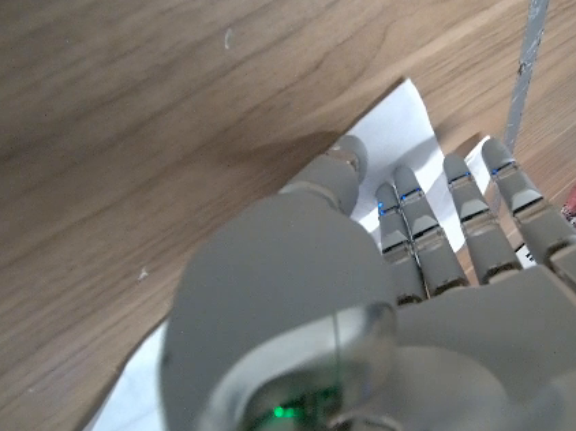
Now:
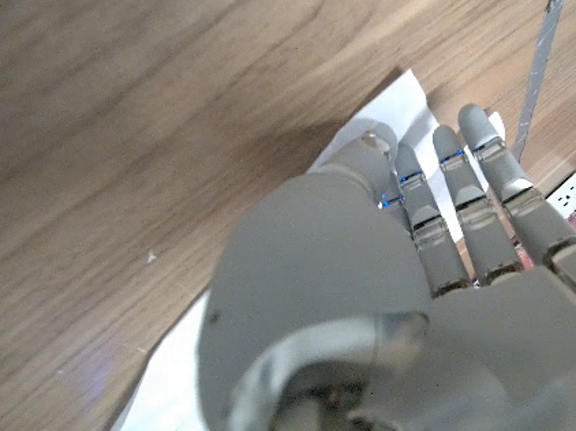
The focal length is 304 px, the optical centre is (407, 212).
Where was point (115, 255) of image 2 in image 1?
[109, 270]
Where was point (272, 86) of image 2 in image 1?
[275, 123]
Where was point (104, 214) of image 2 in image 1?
[107, 229]
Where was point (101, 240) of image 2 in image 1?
[99, 254]
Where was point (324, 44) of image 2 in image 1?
[323, 91]
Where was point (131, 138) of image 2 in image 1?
[144, 161]
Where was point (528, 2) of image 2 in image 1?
[503, 65]
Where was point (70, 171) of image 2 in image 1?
[84, 187]
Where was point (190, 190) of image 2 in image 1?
[189, 211]
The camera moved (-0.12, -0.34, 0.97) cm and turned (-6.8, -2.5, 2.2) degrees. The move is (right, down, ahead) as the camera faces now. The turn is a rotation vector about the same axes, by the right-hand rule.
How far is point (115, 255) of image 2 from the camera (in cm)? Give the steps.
Match in image 1: (109, 270)
Lens distortion: small
Corrected for the turn = (109, 270) rotated by (6.8, 2.5, -2.2) degrees = (140, 242)
Parallax in x = 140 - 115 = 25 px
Pixels from centre = 140 - 407 = -267 px
Depth = (focal length * move right - pixels from centre * move ahead) / parallax = (304 * (-0.12) - (-267) * 0.97) / 25 = (-36.48 - (-258.99)) / 25 = 222.51 / 25 = 8.9 cm
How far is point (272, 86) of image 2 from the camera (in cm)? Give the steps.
Match in image 1: (275, 123)
Lens distortion: small, but non-square pixels can throw off triangulation
Depth: about 8.6 cm
